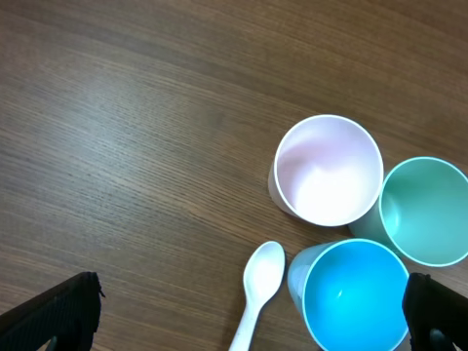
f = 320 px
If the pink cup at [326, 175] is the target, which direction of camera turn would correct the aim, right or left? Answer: Right.
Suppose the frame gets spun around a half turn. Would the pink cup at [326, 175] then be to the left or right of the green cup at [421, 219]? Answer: Right.
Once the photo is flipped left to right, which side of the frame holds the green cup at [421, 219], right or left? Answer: Left.
